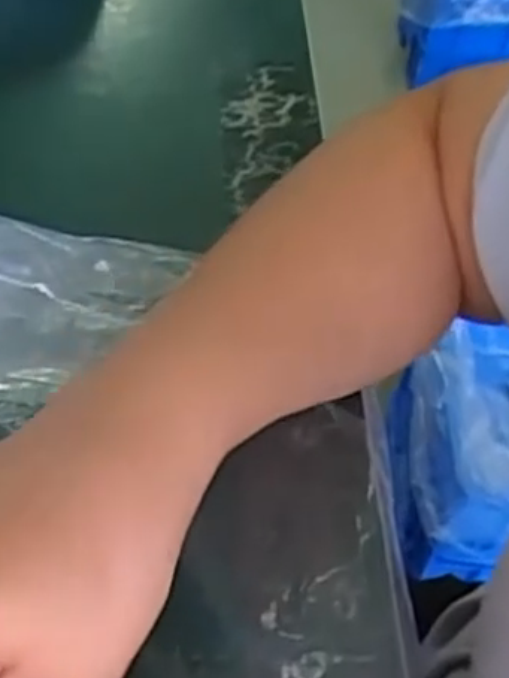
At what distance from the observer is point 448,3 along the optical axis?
1726 millimetres

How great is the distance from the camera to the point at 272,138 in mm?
483

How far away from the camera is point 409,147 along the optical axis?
1.218 feet

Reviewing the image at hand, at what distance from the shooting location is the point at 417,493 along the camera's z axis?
0.984 meters

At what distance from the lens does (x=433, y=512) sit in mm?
943

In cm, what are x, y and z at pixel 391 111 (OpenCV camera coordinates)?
(5.3, -8.9, 38.2)

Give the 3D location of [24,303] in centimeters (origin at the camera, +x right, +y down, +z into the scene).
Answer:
(-8.3, -1.3, 33.9)

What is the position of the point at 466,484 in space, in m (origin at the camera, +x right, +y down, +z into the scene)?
(0.189, 0.132, 0.900)

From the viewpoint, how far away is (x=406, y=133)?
1.229 feet

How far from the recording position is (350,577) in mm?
322

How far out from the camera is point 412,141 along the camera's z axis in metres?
0.373

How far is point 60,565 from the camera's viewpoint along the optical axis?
228mm
